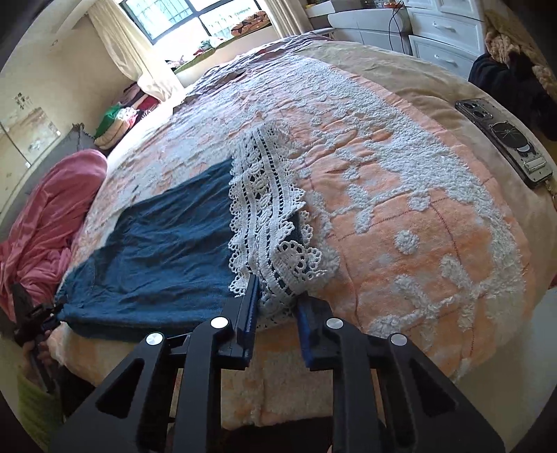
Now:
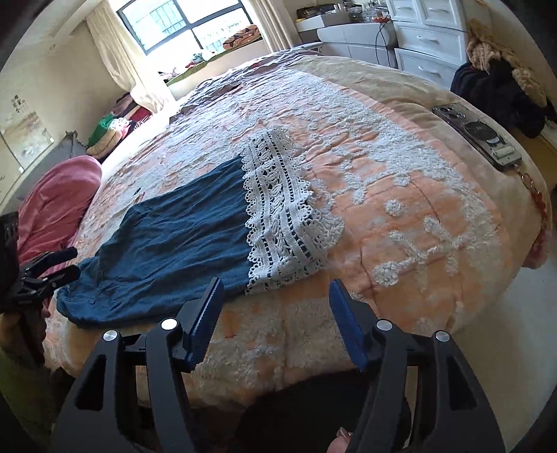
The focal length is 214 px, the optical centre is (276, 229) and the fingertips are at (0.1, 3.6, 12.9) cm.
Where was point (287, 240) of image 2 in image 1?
[263, 271]
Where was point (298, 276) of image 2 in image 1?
[278, 321]
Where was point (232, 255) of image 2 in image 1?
[215, 281]
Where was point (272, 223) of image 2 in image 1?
[255, 246]
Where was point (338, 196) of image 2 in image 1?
[338, 216]
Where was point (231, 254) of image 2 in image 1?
[214, 280]
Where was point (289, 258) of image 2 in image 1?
[269, 296]
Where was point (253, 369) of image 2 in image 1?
[231, 407]
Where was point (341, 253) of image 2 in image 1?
[332, 297]
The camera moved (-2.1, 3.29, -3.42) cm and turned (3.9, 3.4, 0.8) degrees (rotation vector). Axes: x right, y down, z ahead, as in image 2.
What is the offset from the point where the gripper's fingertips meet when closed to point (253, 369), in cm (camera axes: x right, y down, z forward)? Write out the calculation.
Match in image 1: (231, 407)
Lens distortion: too large to triangulate
Estimated depth ≈ 13.8 cm
Right of the camera ≈ -1.7 cm
Down from the camera ≈ 10.7 cm
From the fingertips = (right, down, depth) - fingertips = (-1.7, 10.7, 13.8) - (0.1, 3.6, 12.9) = (-1.8, 7.1, 0.9) cm
Between the fingers? no
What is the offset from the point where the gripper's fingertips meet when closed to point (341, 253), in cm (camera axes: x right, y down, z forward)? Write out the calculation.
Match in image 1: (332, 297)
Lens distortion: small
With the camera's turn undone = (332, 297) rotated by (-3.9, -3.4, -0.8) degrees = (321, 312)
Shift in y = 312 - 253 = 59 px
Pixels from centre = 312 - 229 = 83 px
Depth = (focal length * move down - pixels from centre * move ahead) / shift = (214 * 3.29 - 83 * (-3.42)) / 59 = (704.06 - (-283.86)) / 59 = 987.92 / 59 = 16.7 cm
Right of the camera ≈ 5.3 cm
Down from the camera ≈ 1.9 cm
From the fingertips = (right, down, depth) - fingertips = (5.3, 1.9, 16.7) - (0.1, 3.6, 12.9) = (5.2, -1.7, 3.8) cm
Between the fingers? no
